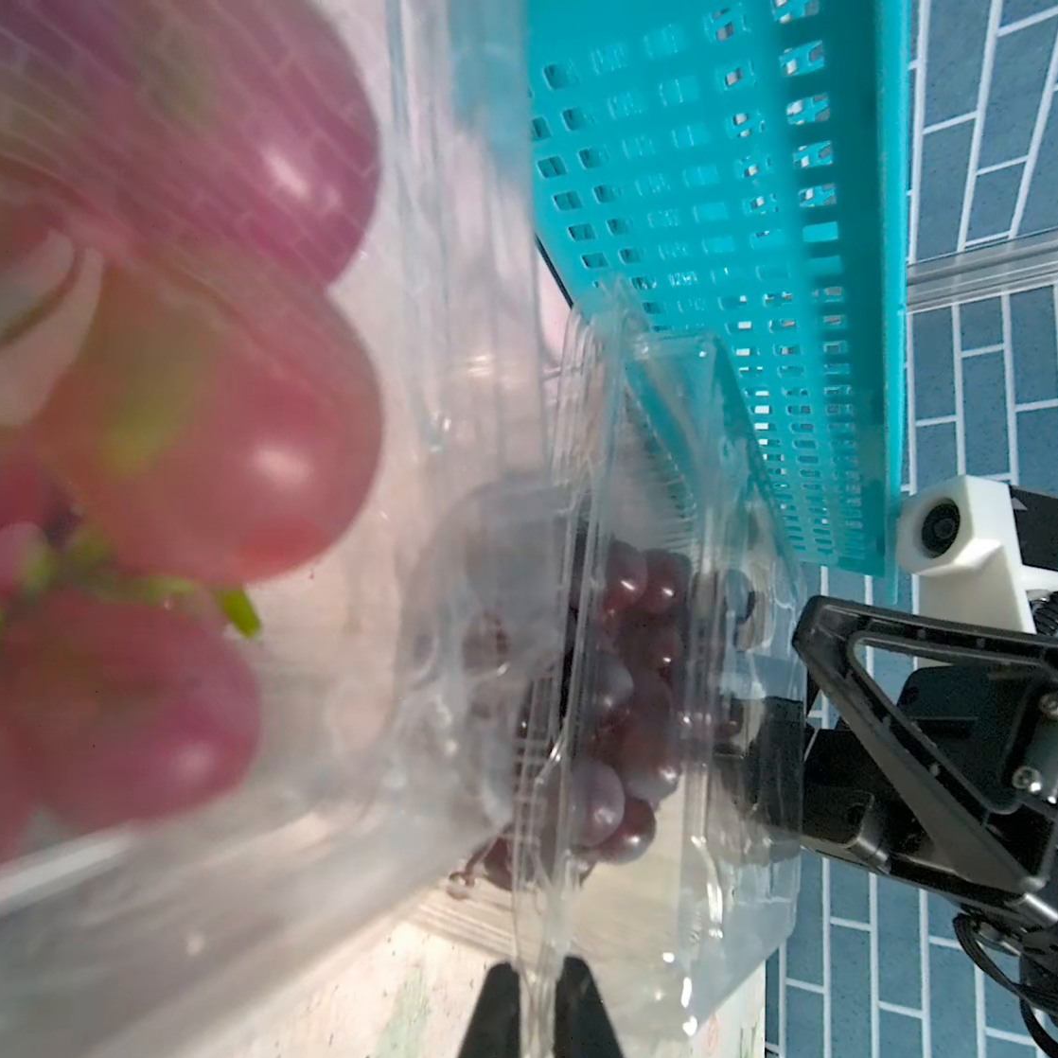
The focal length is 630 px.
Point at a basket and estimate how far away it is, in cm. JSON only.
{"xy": [718, 120], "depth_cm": 15.3}
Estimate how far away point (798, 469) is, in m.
0.279
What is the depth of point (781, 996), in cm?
63.5
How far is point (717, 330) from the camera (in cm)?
21.7
